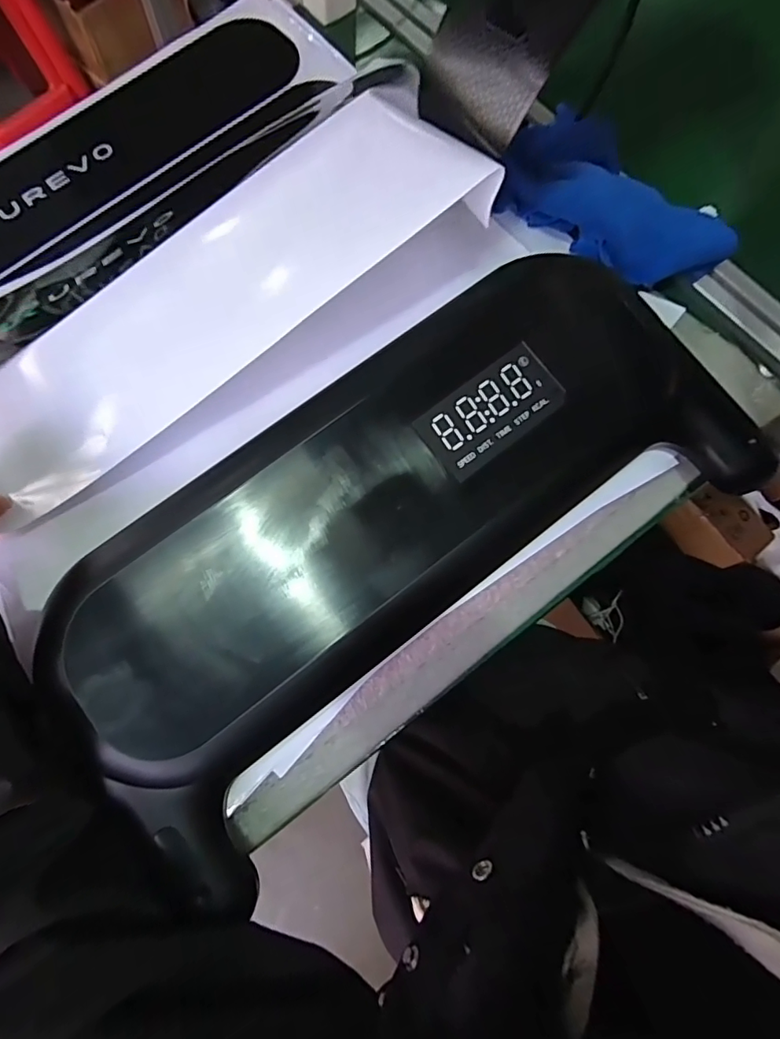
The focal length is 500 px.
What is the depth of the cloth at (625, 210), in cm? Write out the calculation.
Opposite edges: (511, 141), (728, 259)
True span ≈ 19.1 cm
Span in the image = √((728 - 511)² + (259 - 141)²) = 247 px
Distance = focal length × true span / span in the image = 500 × 19.1 / 247 = 38.7 cm
